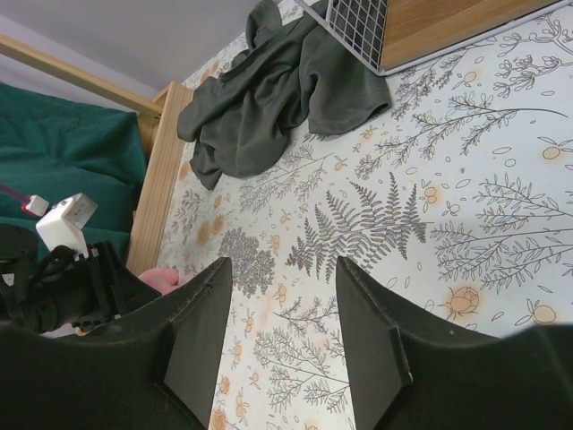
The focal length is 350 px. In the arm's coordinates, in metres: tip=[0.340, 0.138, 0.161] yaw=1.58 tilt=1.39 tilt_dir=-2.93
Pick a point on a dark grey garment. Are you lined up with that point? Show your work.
Dark grey garment: at (295, 73)
Spot straight below the gripper: (445, 307)
Gap right in the picture ≈ -0.105 m
Gap up in the picture ≈ 0.268 m
Picture right, in the arm's axes = (cos(yaw), sin(yaw)) = (cos(1.58), sin(1.58)) = (-0.009, 1.000)
Picture up, in the arm's axes = (-sin(yaw), cos(yaw)) = (-1.000, -0.009)
Move = gap right * picture right + gap up * picture up = -0.105 * (-0.009, 1.000) + 0.268 * (-1.000, -0.009) = (-0.267, -0.107) m
Target = tip + move = (0.340, 0.138) + (-0.267, -0.107) = (0.073, 0.031) m
Length of the move = sqrt((-0.267)^2 + (-0.107)^2) = 0.288 m
Lined up (within 0.02 m)? 0.288 >= 0.02, so no
